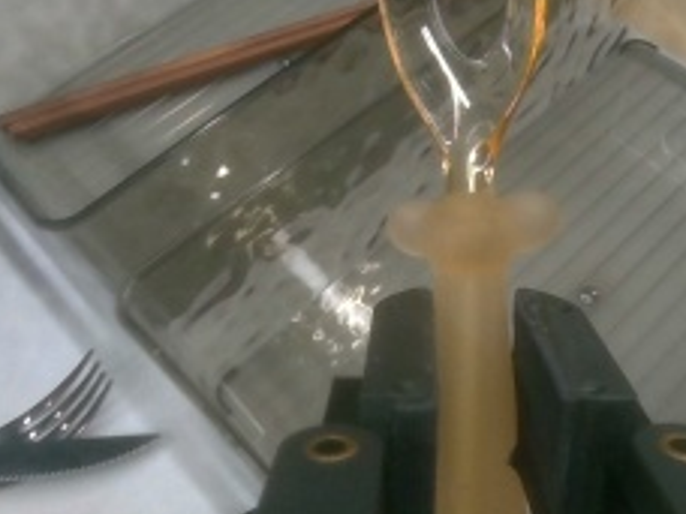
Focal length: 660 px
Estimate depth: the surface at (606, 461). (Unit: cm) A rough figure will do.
7 centimeters
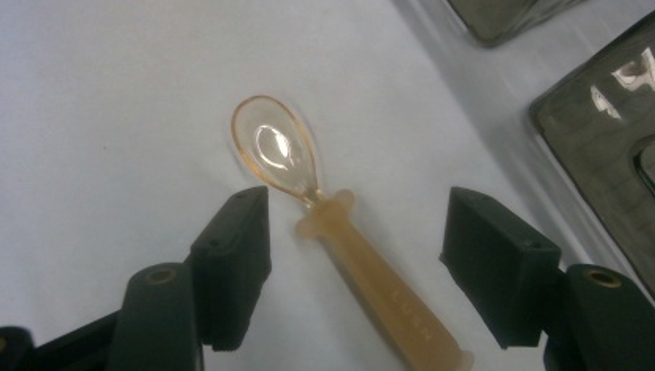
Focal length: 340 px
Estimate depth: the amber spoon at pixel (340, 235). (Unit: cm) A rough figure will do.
13 centimeters
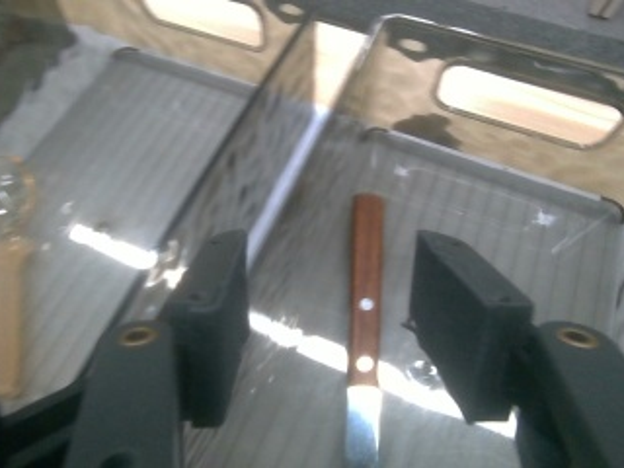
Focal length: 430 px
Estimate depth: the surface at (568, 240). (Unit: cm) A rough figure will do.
23 centimeters
